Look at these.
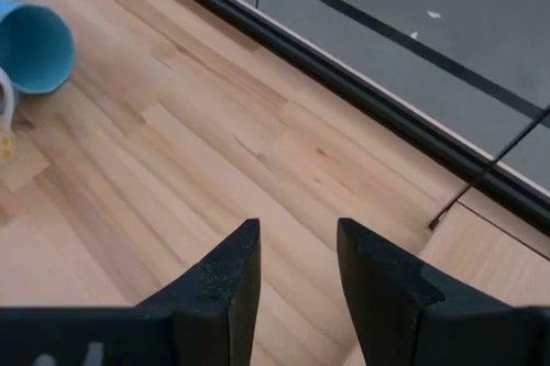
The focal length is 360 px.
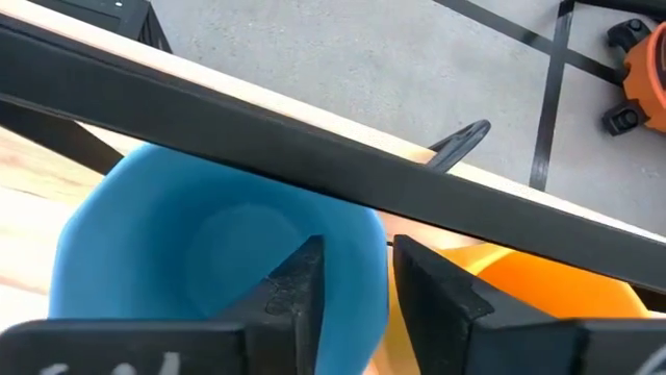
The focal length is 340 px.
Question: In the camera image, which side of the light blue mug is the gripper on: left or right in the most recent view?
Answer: right

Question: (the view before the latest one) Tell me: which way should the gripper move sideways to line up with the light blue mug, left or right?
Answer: left

